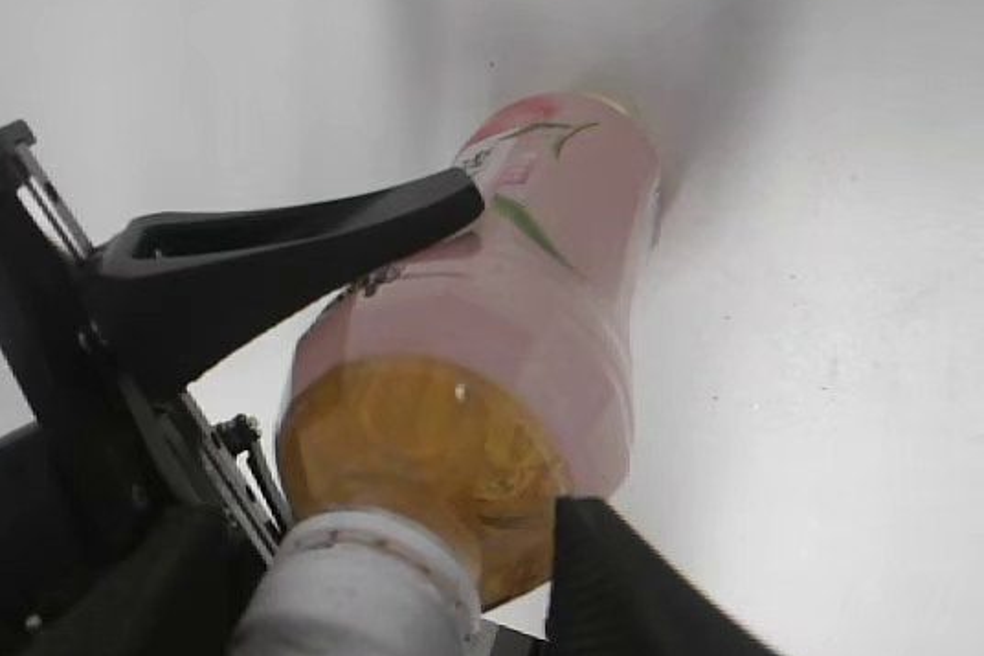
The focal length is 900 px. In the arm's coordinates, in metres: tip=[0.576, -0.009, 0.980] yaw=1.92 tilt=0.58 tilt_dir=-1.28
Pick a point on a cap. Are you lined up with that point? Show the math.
Cap: at (351, 644)
Spot straight below the gripper: (391, 568)
Error right in the picture: about 0.004 m
Error up in the picture: about 0.001 m
Picture right, in the arm's axes = (cos(yaw), sin(yaw)) = (cos(1.92), sin(1.92)) = (-0.342, 0.940)
Picture up, in the arm's axes = (-sin(yaw), cos(yaw)) = (-0.940, -0.342)
Move = error right * picture right + error up * picture up = 0.004 * (-0.342, 0.940) + 0.001 * (-0.940, -0.342) = (-0.002, 0.003) m
Target = tip + move = (0.576, -0.009) + (-0.002, 0.003) = (0.574, -0.006) m
Distance to move = sqrt((-0.002)^2 + 0.003^2) = 0.004 m
Lined up (within 0.02 m)? 0.004 < 0.02, so yes
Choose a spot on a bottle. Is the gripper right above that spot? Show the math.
Bottle: at (525, 340)
Spot straight below the gripper: (391, 568)
Error right in the picture: about 0.000 m
Error up in the picture: about 0.019 m
Picture right, in the arm's axes = (cos(yaw), sin(yaw)) = (cos(1.92), sin(1.92)) = (-0.342, 0.940)
Picture up, in the arm's axes = (-sin(yaw), cos(yaw)) = (-0.940, -0.342)
Move = error right * picture right + error up * picture up = 0.000 * (-0.342, 0.940) + 0.019 * (-0.940, -0.342) = (-0.018, -0.006) m
Target = tip + move = (0.576, -0.009) + (-0.018, -0.006) = (0.558, -0.015) m
Distance to move = sqrt((-0.018)^2 + (-0.006)^2) = 0.019 m
Lined up (within 0.02 m)? 0.019 < 0.02, so yes
